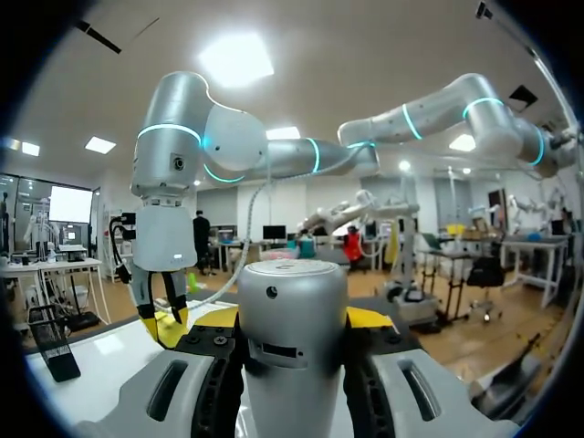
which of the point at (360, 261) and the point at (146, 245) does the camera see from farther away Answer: the point at (360, 261)
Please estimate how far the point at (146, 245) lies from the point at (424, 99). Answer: 0.59 m
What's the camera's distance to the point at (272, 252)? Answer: 1.62 m
